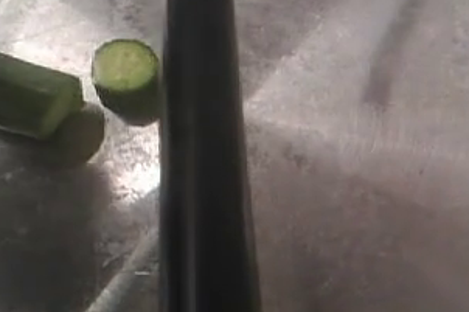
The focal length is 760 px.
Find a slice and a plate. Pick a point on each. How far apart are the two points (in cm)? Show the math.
Slice: pixel (123, 65), depth ≈ 25.8 cm
Plate: pixel (446, 213), depth ≈ 24.6 cm
Gap in the image plane ≈ 11.6 cm
Depth gap = 25.8 - 24.6 = 1.2 cm
Straight-line distance = √(gap in the image plane² + depth gap²) = √(11.6² + 1.2²) = 11.7 cm
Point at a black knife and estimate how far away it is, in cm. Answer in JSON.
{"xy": [198, 135], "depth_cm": 13.3}
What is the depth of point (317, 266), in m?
0.250
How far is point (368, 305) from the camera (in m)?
0.242
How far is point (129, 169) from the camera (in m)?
0.272
